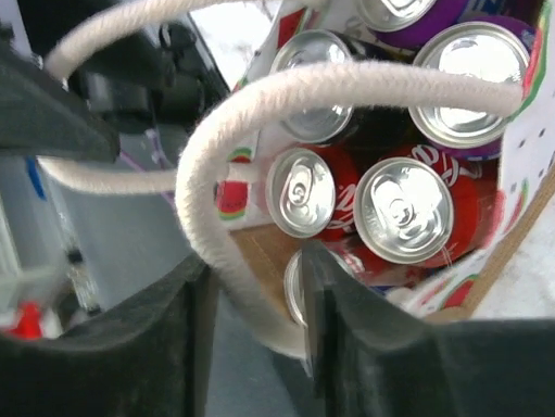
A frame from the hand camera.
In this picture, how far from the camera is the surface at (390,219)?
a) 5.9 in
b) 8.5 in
b)
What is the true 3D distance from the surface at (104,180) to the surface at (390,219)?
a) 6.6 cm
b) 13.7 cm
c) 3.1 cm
b)
